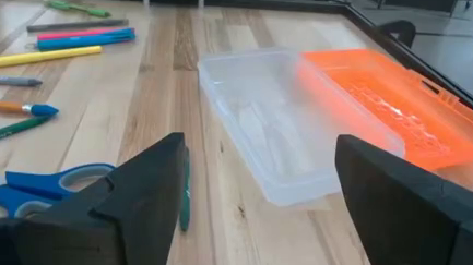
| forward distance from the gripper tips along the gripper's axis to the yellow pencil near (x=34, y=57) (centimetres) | 33.0 |
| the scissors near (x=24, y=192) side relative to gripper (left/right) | left |
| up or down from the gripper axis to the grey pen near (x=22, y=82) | down |
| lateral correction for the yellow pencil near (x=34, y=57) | left |
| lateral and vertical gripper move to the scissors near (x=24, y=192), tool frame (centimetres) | left: 16.3, down: 11.1 |
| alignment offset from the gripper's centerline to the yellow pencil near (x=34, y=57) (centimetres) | left: 25.4, down: 6.5 |
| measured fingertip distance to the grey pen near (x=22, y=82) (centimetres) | 37.5 |
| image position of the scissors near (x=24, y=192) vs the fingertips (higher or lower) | lower |
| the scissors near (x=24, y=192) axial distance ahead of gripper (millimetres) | 123 |
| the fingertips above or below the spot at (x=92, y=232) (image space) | above |
